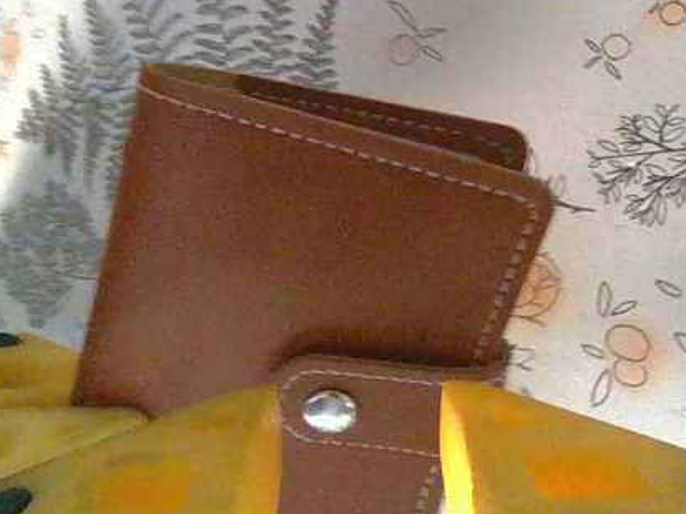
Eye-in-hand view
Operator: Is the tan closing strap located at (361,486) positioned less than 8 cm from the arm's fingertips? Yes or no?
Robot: Yes.
